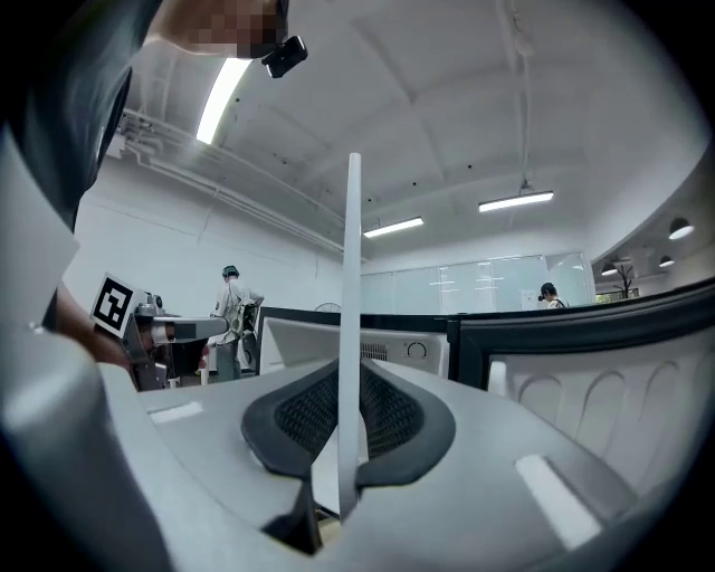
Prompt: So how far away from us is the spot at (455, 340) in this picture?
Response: ~0.15 meters

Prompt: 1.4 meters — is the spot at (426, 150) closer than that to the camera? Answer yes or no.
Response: no

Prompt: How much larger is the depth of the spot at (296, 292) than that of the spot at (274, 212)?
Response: ~0.74 meters

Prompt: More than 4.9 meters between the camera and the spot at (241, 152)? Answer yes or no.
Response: no

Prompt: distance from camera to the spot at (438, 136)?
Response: ~2.03 meters

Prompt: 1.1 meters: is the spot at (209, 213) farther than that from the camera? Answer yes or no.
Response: yes

